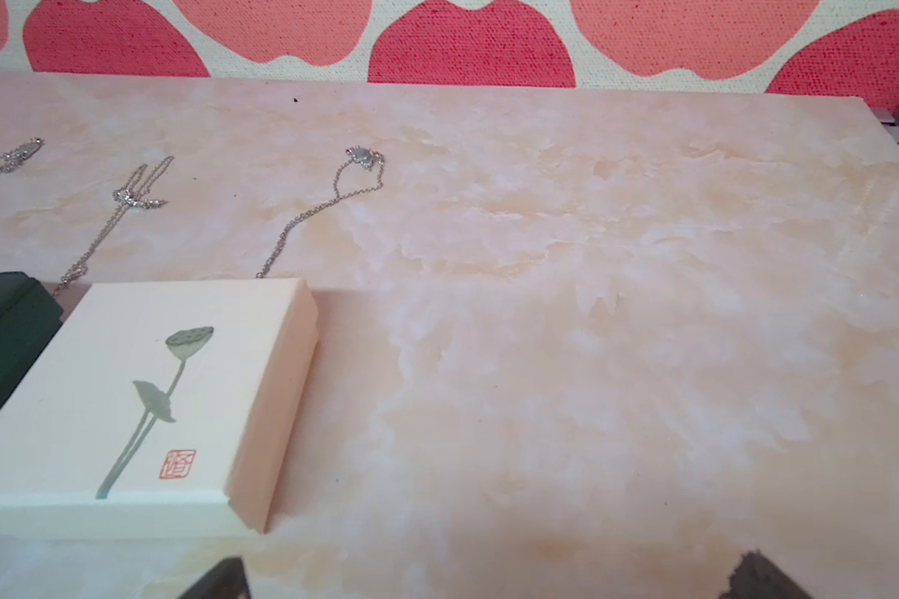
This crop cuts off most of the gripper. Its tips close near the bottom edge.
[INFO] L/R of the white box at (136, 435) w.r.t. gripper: left
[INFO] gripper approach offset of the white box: 6.0 cm
